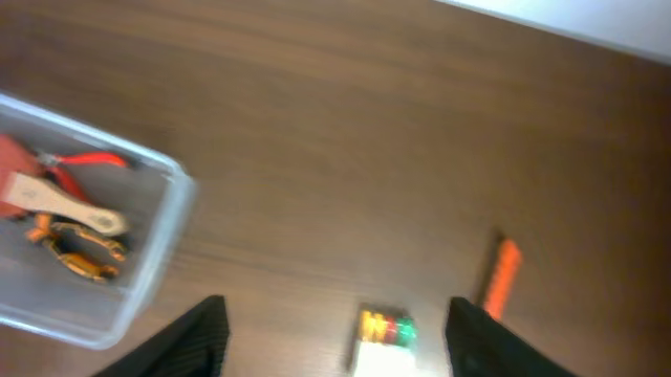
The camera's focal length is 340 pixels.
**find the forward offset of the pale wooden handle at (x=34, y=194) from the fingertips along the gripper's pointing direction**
25.2 cm

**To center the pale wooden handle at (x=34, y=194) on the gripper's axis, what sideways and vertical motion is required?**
32.3 cm to the left, 8.6 cm down

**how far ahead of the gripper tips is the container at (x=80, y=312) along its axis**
21.8 cm

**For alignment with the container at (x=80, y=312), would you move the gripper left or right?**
left

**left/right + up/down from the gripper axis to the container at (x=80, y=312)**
29.2 cm to the left, 22.1 cm down

